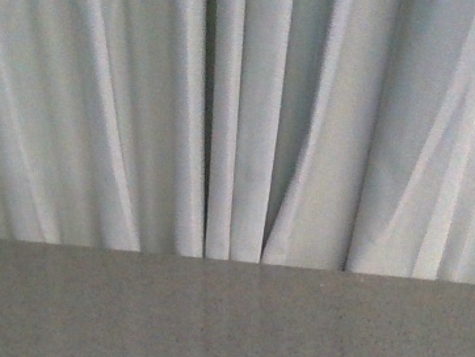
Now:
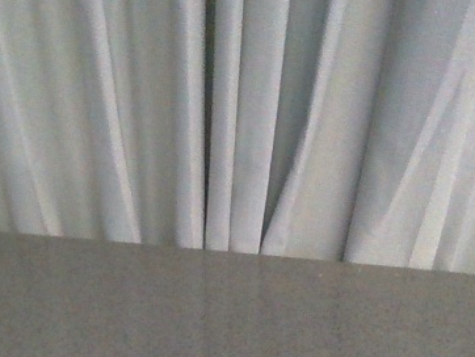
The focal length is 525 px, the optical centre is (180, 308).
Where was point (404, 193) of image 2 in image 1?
[408, 203]
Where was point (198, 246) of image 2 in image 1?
[198, 254]
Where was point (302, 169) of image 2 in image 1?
[304, 178]
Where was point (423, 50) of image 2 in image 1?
[428, 58]
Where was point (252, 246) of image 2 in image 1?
[253, 254]
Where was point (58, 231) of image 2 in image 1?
[55, 238]
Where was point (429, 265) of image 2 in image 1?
[433, 275]
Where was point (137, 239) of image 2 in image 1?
[136, 247]
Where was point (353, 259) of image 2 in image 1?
[356, 268]
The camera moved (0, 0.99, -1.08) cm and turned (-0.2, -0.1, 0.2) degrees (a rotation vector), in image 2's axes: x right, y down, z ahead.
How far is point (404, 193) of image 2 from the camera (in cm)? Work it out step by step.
Match in image 1: (408, 203)
Lens distortion: small
Without the rotation = (408, 203) rotated by (0.2, 0.1, -0.2) degrees = (409, 200)
Shift in y = 200 - 193 = 7 px, too small to triangulate
Estimated depth ≈ 56.6 cm
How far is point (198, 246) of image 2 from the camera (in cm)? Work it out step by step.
Match in image 1: (198, 254)
Lens distortion: small
Without the rotation = (198, 254) rotated by (0.2, 0.1, -0.2) degrees = (199, 252)
Shift in y = 252 - 246 = 6 px, too small to triangulate
Estimated depth ≈ 70.4 cm
